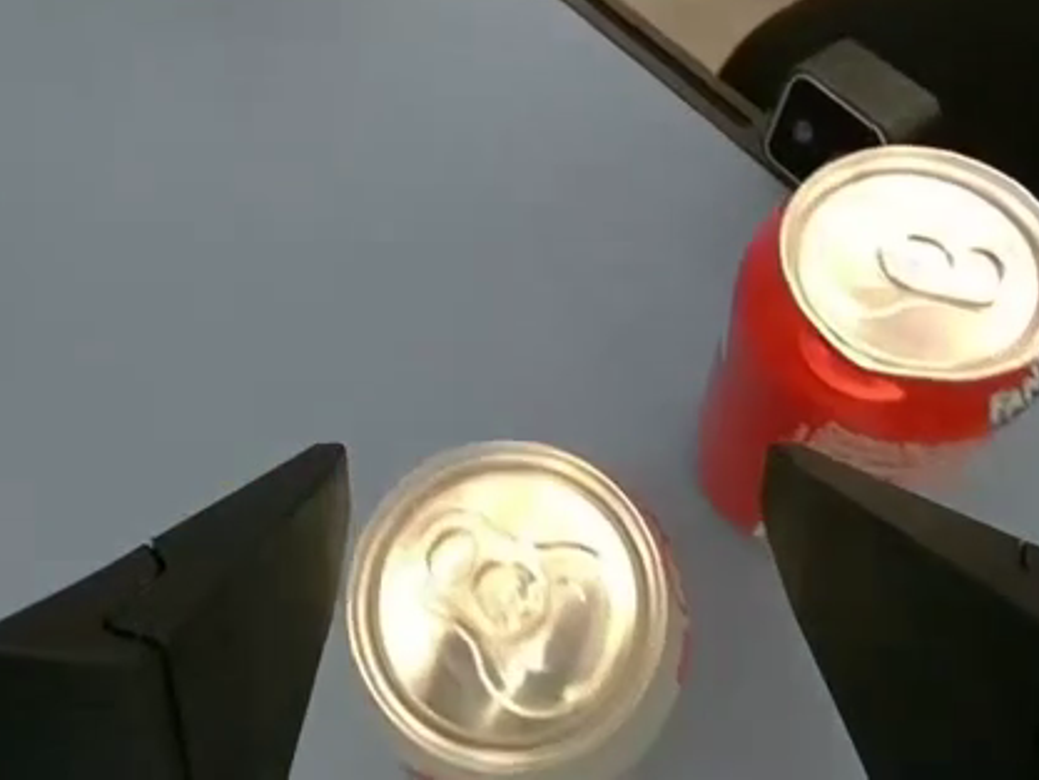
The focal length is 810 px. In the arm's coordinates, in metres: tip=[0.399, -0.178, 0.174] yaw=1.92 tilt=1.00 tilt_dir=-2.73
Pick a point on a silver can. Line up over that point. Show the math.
Silver can: pixel (514, 594)
Spot straight below the gripper: (563, 576)
Offset right in the picture ~ -0.008 m
Offset up in the picture ~ -0.002 m
Picture right, in the arm's axes = (cos(yaw), sin(yaw)) = (cos(1.92), sin(1.92)) = (-0.342, 0.940)
Picture up, in the arm's axes = (-sin(yaw), cos(yaw)) = (-0.940, -0.342)
Move = offset right * picture right + offset up * picture up = -0.008 * (-0.342, 0.940) + (-0.002) * (-0.940, -0.342) = (0.005, -0.007) m
Target = tip + move = (0.399, -0.178) + (0.005, -0.007) = (0.404, -0.185) m
Distance to move = sqrt(0.005**2 + (-0.007)**2) = 0.009 m
Lined up before the move (within 0.02 m)? 0.009 < 0.02, so yes
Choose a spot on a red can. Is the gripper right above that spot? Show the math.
Red can: pixel (908, 272)
Spot straight below the gripper: (563, 576)
Offset right in the picture ~ 0.073 m
Offset up in the picture ~ 0.057 m
Picture right, in the arm's axes = (cos(yaw), sin(yaw)) = (cos(1.92), sin(1.92)) = (-0.342, 0.940)
Picture up, in the arm's axes = (-sin(yaw), cos(yaw)) = (-0.940, -0.342)
Move = offset right * picture right + offset up * picture up = 0.073 * (-0.342, 0.940) + 0.057 * (-0.940, -0.342) = (-0.079, 0.049) m
Target = tip + move = (0.399, -0.178) + (-0.079, 0.049) = (0.320, -0.129) m
Distance to move = sqrt((-0.079)**2 + 0.049**2) = 0.093 m
Lined up (within 0.02 m)? 0.093 >= 0.02, so no
